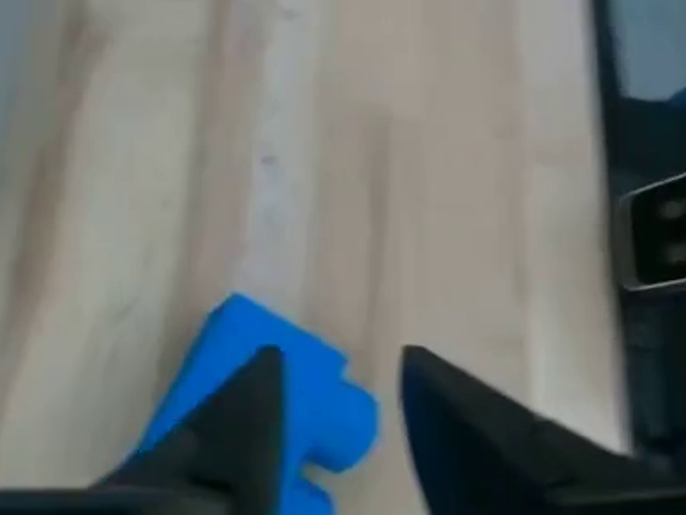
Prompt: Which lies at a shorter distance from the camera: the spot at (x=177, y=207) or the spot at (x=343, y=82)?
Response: the spot at (x=177, y=207)

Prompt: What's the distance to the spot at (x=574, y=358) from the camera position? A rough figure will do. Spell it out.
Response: nine inches

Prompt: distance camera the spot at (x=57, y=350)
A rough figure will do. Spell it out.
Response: six inches

